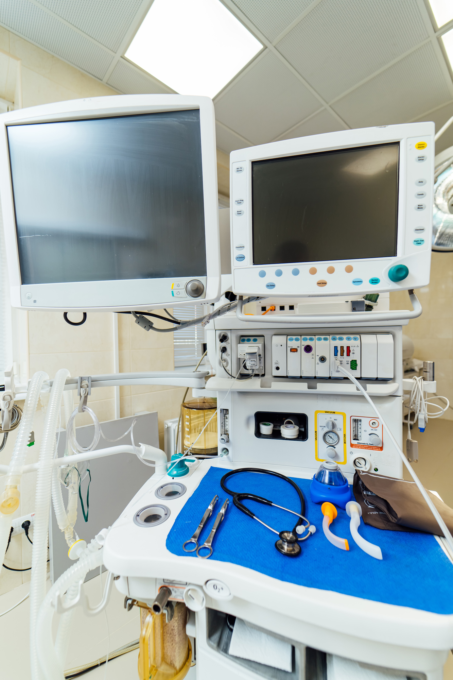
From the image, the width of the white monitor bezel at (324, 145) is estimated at 34.6cm.
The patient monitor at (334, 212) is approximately 35.2cm in width.
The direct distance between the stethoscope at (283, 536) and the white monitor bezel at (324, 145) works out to 78.2cm.
